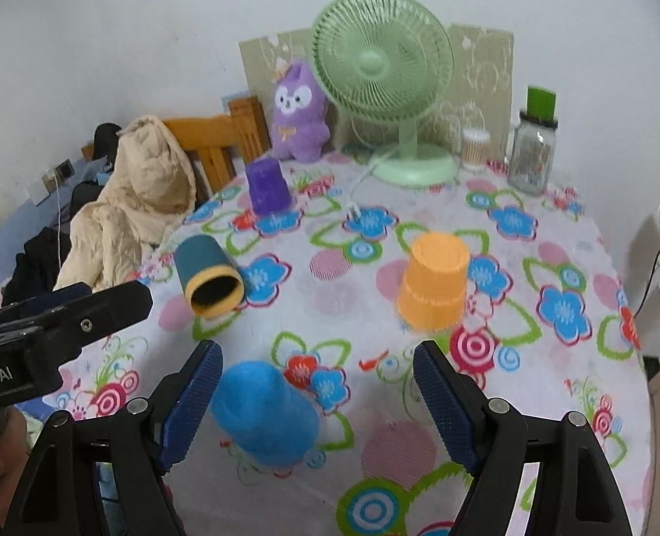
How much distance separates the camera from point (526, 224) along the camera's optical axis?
37.4 cm

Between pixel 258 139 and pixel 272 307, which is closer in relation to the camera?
pixel 272 307

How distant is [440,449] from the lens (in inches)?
7.59

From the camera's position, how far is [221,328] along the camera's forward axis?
308 millimetres

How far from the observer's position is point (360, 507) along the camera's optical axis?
0.549 feet

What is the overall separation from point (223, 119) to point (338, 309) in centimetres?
60.3

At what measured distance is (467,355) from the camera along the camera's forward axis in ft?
0.82

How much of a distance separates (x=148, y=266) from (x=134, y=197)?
0.44 meters

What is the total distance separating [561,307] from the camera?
264 mm

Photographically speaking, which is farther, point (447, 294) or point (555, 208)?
point (555, 208)

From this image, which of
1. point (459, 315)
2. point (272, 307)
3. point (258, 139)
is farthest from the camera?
point (258, 139)

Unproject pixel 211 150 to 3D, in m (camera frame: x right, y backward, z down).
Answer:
(-0.324, -0.736, -0.326)

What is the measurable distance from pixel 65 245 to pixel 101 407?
826 millimetres

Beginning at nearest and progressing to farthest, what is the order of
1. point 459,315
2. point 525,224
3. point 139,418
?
1. point 139,418
2. point 459,315
3. point 525,224

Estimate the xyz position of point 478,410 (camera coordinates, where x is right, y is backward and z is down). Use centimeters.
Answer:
(4.3, -7.2, 4.1)

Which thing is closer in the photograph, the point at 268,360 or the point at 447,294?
the point at 447,294

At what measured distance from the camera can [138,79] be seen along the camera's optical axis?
65.0 centimetres

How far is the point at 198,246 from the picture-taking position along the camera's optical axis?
1.089 feet

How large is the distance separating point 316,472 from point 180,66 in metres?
0.91

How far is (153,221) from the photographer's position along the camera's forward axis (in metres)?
0.67

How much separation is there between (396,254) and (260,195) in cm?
21.7

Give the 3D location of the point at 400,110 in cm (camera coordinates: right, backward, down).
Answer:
(10.4, -38.4, -22.8)

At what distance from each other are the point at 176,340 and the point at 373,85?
1.350 feet
